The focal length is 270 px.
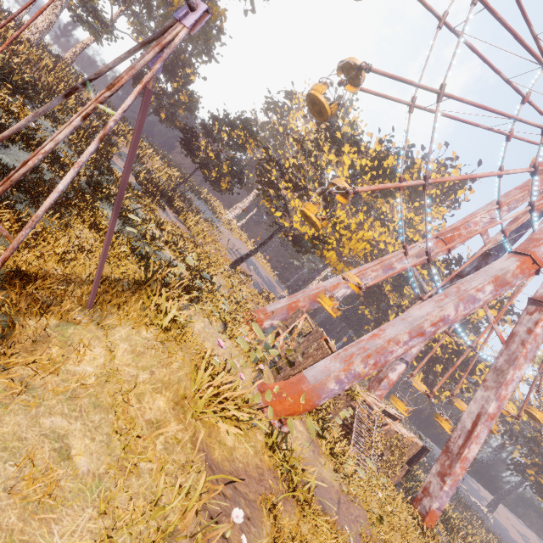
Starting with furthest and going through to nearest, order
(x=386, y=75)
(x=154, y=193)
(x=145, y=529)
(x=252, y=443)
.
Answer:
(x=154, y=193)
(x=386, y=75)
(x=252, y=443)
(x=145, y=529)

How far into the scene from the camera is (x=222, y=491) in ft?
19.2

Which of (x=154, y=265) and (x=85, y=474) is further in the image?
(x=154, y=265)

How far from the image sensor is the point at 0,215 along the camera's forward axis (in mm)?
7707

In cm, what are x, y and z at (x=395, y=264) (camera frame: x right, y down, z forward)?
(931, -54, 2033)

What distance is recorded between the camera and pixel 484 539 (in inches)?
1489

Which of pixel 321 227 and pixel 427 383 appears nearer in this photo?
pixel 321 227

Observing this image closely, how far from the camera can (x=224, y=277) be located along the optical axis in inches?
899

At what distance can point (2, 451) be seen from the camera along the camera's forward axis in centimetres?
365

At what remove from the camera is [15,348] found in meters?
4.83

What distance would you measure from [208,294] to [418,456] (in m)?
19.7

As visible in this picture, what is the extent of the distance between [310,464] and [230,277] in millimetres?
16160

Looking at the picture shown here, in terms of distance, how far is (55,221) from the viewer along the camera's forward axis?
30.9ft

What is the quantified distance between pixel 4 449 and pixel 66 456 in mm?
845

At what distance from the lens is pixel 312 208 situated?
14.2 m

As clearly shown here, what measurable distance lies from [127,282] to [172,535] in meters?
6.63

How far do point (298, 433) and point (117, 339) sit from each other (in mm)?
10136

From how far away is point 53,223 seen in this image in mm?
9250

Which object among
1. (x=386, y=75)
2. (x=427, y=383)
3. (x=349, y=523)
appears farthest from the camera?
(x=427, y=383)

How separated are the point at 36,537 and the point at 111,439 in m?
1.80

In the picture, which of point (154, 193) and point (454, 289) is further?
point (154, 193)

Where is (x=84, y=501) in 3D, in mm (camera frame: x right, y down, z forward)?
(-2717, 3346, 3943)

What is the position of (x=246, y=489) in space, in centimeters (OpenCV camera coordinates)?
(-66, 576, 716)
